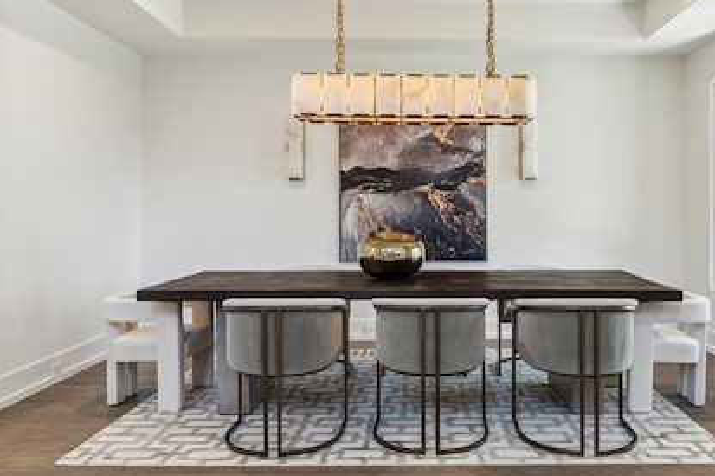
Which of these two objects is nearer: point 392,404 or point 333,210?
point 392,404

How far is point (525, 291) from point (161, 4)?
3.46 meters

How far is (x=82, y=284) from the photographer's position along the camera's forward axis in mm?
4612

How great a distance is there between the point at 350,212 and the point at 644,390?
2.95m

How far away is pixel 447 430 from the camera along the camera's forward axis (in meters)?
3.08

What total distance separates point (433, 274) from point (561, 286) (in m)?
0.95

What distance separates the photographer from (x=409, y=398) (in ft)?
11.8

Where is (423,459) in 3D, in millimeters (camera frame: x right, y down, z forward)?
(326, 1067, 2740)

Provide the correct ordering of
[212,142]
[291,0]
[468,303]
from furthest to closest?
[212,142], [291,0], [468,303]

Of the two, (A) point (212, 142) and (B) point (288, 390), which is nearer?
(B) point (288, 390)

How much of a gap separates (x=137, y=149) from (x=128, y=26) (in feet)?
4.09

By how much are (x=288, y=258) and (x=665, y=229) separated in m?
3.59

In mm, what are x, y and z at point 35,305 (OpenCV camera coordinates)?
(-2150, 448, 4058)

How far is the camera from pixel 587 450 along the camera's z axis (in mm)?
2747

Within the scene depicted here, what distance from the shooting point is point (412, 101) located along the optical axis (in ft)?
11.1

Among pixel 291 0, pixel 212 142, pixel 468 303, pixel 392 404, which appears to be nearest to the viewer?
pixel 468 303

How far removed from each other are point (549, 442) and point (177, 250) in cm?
389

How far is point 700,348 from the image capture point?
3.24 m

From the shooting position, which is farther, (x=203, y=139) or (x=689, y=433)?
(x=203, y=139)

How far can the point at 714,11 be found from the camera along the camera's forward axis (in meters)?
3.77

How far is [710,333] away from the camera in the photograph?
181 inches

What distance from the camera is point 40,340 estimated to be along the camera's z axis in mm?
4107

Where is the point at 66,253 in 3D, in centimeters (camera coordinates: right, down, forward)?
(-213, 11, 441)
